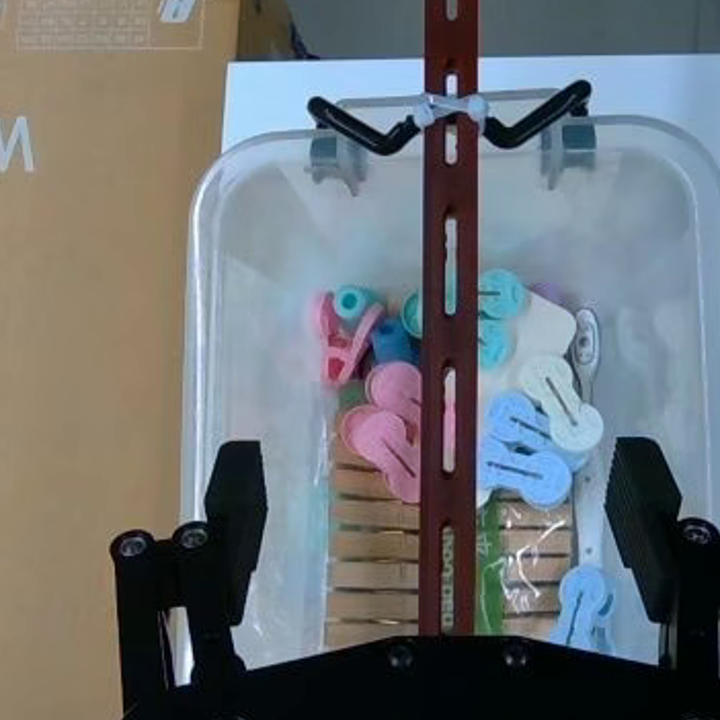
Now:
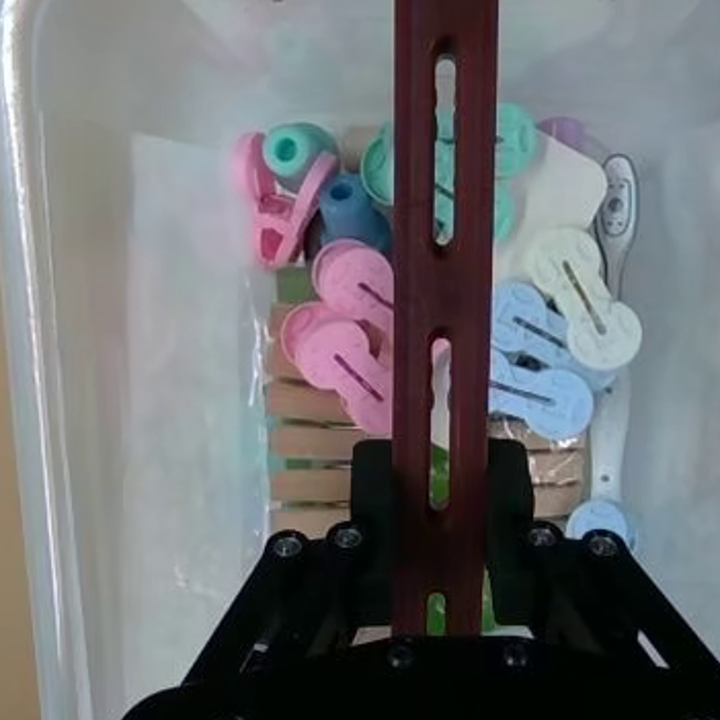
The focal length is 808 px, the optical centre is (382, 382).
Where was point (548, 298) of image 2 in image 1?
[536, 403]
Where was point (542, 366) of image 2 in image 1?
[533, 451]
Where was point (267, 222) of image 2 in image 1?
[333, 353]
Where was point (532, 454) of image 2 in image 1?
[532, 531]
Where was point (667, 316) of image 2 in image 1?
[627, 421]
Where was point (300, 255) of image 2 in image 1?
[356, 376]
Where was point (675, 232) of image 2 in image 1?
[628, 360]
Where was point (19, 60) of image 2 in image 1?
[207, 226]
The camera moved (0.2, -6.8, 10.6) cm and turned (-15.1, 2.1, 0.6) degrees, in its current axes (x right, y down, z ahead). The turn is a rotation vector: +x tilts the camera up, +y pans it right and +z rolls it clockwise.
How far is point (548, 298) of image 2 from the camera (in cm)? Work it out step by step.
In image 1: (536, 403)
Lens distortion: small
Without the rotation = (536, 403) rotated by (15.1, -2.1, -0.6) degrees = (508, 185)
Parallax in y = 185 − 298 = -113 px
Pixels from centre = 185 − 382 = -197 px
Depth = (focal length × move down − pixels from centre × move ahead) ÷ parallax = (808 × (-6.8) − (-197) × 10.6) ÷ (-113) = (-5494.4 − (-2088.2)) ÷ (-113) = -3406.2 ÷ (-113) = 30.1 cm
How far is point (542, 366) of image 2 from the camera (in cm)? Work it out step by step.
In image 1: (533, 451)
Lens distortion: small
Without the rotation = (533, 451) rotated by (15.1, -2.1, -0.6) degrees = (504, 235)
Parallax in y = 235 − 366 = -131 px
Pixels from centre = 235 − 382 = -147 px
Depth = (focal length × move down − pixels from centre × move ahead) ÷ parallax = (808 × (-6.8) − (-147) × 10.6) ÷ (-131) = (-5494.4 − (-1558.2)) ÷ (-131) = -3936.2 ÷ (-131) = 30.0 cm
